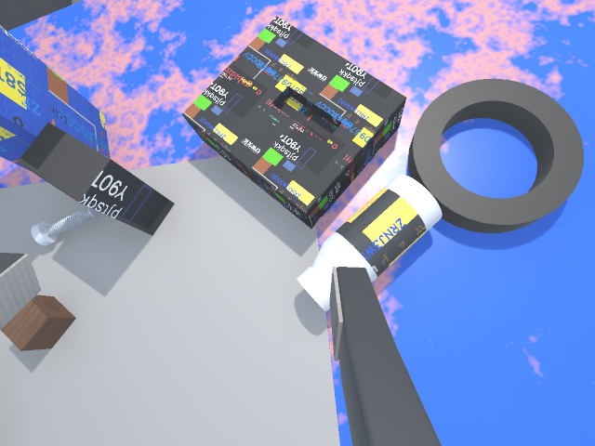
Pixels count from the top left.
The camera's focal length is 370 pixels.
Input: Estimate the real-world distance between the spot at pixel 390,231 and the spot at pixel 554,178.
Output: Roughly 0.122m
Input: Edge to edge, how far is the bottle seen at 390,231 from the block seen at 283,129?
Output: Roughly 0.019m
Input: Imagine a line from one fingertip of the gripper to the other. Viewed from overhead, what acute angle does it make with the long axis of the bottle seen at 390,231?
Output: Roughly 44°
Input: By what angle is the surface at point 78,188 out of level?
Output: Roughly 0°
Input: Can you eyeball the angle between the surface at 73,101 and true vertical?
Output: Roughly 0°
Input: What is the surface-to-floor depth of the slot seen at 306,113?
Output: Roughly 0.013m
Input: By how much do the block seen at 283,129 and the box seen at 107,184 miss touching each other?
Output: Roughly 0.056m
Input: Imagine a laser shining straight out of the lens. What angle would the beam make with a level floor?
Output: Roughly 73°
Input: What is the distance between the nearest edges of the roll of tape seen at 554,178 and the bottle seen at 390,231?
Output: Roughly 0.008m
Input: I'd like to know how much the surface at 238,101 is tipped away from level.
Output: Roughly 0°
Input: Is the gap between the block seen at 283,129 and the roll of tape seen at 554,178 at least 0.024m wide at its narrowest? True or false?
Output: False
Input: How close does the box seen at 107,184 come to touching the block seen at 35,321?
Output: Roughly 0.083m
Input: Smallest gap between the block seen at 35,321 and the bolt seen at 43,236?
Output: Roughly 0.041m
